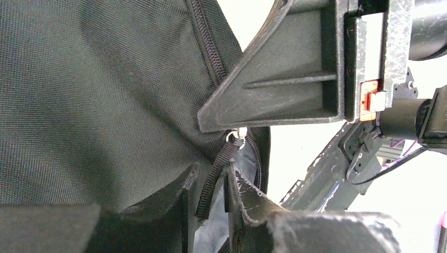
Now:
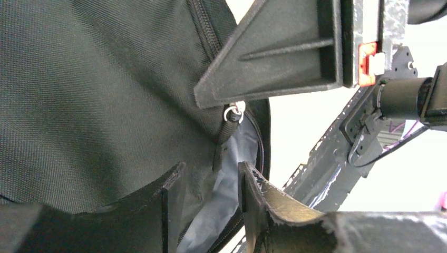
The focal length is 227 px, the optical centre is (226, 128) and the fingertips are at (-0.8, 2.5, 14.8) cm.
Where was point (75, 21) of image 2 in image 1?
[84, 45]
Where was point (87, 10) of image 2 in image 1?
[95, 35]
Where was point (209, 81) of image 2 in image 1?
[212, 107]
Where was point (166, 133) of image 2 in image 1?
[166, 152]
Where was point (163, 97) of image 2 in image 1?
[165, 120]
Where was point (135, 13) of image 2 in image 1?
[143, 39]
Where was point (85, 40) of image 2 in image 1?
[92, 63]
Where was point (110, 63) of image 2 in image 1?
[115, 85]
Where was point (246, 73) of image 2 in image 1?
[250, 100]
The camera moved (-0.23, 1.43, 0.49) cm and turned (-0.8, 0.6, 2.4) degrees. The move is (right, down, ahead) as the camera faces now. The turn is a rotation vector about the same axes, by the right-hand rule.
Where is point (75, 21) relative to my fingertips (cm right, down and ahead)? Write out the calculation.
Match in image 1: (84, 45)
Lens distortion: small
With the camera's turn undone = (84, 45) rotated by (0.8, -0.6, -2.4) degrees = (76, 47)
Parallax in y = 47 − 21 = 26 px
Pixels from centre = 47 − 128 = -81 px
Depth = (focal length × move down − pixels from centre × move ahead) ÷ parallax = (227 × 1.43 − (-81) × 0.49) ÷ 26 = (324.61 − (-39.69)) ÷ 26 = 364.3 ÷ 26 = 14.0 cm
Right of the camera ≈ -9.5 cm
Down from the camera ≈ -6.7 cm
Offset = (right, down, depth) − fingertips = (-9.5, -6.7, 14.0) − (-0.8, 2.5, 14.8) = (-8.7, -9.2, -0.8) cm
Between the fingers? no
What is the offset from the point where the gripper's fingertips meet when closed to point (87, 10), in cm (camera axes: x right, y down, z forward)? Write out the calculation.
Match in image 1: (95, 35)
Lens distortion: small
With the camera's turn undone = (95, 35) rotated by (0.8, -0.6, -2.4) degrees = (87, 36)
Parallax in y = 36 − 10 = 26 px
Pixels from centre = 36 − 128 = -92 px
Depth = (focal length × move down − pixels from centre × move ahead) ÷ parallax = (227 × 1.43 − (-92) × 0.49) ÷ 26 = (324.61 − (-45.08)) ÷ 26 = 369.69 ÷ 26 = 14.2 cm
Right of the camera ≈ -8.9 cm
Down from the camera ≈ -7.5 cm
Offset = (right, down, depth) − fingertips = (-8.9, -7.5, 14.2) − (-0.8, 2.5, 14.8) = (-8.1, -10.0, -0.6) cm
Between the fingers? no
